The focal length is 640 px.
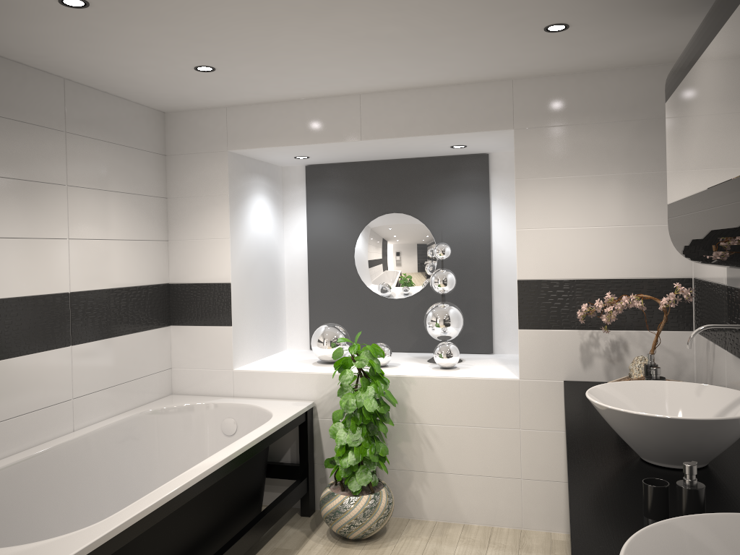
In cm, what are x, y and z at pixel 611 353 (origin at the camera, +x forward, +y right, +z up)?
(345, 130, -52)

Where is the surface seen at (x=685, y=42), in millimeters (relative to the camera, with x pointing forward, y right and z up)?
(3019, 1487, 1006)

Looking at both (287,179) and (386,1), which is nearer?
(386,1)

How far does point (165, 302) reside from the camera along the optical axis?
4165 mm

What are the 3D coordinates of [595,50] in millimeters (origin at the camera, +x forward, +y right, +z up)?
(3097, 1092, 997)

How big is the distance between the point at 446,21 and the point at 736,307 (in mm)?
1641

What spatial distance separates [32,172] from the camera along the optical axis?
3.13m

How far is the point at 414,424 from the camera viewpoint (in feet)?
12.3

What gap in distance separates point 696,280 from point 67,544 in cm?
301

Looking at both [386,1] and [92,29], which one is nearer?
[386,1]

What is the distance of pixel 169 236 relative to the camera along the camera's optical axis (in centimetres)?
421

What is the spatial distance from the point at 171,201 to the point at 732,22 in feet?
11.3

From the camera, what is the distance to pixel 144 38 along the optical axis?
9.12 ft

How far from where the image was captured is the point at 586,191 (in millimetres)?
3476

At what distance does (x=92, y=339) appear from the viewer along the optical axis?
3512 millimetres

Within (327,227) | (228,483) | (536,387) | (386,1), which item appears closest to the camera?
(386,1)

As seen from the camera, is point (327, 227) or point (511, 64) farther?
point (327, 227)

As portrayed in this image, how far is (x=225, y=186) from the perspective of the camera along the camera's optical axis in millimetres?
4085

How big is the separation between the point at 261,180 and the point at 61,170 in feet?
4.86

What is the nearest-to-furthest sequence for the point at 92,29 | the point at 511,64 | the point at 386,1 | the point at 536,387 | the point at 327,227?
the point at 386,1 < the point at 92,29 < the point at 511,64 < the point at 536,387 < the point at 327,227

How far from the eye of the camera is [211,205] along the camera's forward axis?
4.12 metres

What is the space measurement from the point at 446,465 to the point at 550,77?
2.27 m

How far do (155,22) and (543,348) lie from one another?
2527mm
